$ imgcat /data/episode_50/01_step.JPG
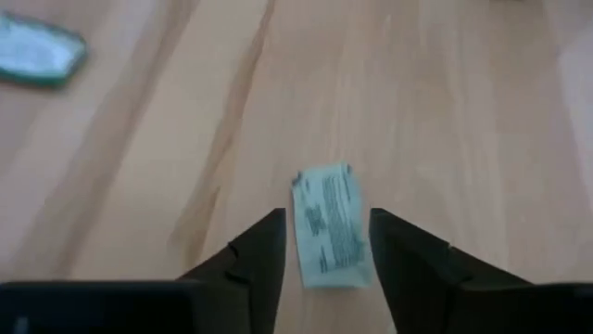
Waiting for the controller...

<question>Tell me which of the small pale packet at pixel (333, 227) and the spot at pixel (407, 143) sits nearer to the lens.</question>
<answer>The small pale packet at pixel (333, 227).</answer>
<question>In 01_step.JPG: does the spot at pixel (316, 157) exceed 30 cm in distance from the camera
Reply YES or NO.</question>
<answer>NO.</answer>
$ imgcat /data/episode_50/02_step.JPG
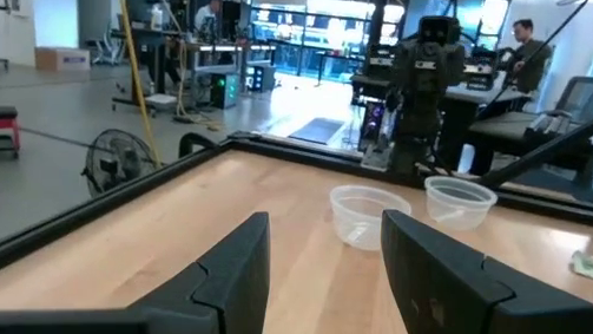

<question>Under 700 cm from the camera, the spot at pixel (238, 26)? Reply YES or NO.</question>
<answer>YES.</answer>
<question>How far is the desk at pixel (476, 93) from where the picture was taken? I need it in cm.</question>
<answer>115.3 cm.</answer>
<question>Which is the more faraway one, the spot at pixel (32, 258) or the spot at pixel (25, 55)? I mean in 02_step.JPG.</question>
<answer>The spot at pixel (25, 55).</answer>
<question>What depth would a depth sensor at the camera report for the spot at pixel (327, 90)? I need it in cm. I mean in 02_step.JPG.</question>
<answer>508.1 cm.</answer>
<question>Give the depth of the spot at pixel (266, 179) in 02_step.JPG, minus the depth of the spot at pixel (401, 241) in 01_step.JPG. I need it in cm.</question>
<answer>60.7 cm.</answer>
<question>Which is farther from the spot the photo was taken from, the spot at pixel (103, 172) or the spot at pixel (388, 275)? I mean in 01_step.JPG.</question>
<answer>The spot at pixel (103, 172).</answer>
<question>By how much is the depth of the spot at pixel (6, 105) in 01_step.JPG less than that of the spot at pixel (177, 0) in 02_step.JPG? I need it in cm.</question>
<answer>424.0 cm.</answer>
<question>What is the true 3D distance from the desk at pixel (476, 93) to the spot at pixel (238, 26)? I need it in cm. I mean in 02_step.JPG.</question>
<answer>438.2 cm.</answer>
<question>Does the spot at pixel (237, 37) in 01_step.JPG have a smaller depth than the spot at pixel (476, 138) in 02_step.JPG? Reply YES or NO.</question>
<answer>YES.</answer>
